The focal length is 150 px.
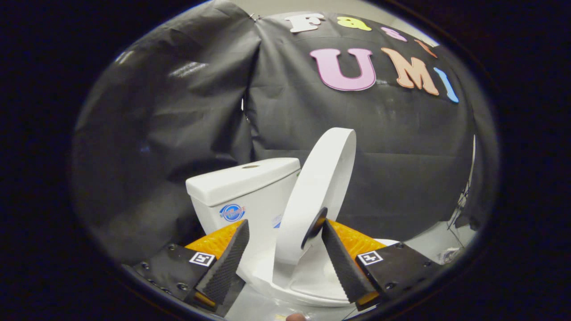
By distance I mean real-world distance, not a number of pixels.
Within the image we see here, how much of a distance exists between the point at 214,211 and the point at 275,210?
15.5 centimetres

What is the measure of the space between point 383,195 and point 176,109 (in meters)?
0.891

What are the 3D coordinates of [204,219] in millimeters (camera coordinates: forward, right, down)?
(237, -168, 121)

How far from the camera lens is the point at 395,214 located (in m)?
0.563

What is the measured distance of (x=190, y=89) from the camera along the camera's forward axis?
33.4 cm

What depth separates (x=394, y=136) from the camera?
0.505 meters

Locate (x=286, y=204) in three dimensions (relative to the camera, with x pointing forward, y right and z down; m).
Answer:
(0.364, -0.007, 0.113)

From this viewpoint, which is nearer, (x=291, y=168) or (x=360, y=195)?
(x=291, y=168)

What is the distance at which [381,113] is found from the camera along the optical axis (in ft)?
1.654

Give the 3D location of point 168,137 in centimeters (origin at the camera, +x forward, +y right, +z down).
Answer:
(29.5, -33.3, -9.2)

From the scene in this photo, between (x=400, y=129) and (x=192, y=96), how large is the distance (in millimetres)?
829

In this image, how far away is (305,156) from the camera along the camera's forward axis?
0.633 metres

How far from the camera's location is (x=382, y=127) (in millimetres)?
516

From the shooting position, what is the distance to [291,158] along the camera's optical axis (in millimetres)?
434

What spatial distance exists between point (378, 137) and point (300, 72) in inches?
19.62

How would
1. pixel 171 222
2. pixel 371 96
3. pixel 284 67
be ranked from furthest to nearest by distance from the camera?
pixel 284 67 → pixel 371 96 → pixel 171 222

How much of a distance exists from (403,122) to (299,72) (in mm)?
551

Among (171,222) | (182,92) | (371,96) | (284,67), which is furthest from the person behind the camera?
(284,67)

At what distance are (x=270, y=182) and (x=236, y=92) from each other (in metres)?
0.487

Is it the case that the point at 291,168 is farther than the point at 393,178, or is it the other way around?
the point at 393,178

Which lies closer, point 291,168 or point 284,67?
point 291,168

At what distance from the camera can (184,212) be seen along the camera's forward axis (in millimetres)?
309

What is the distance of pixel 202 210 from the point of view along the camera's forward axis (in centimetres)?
22.3
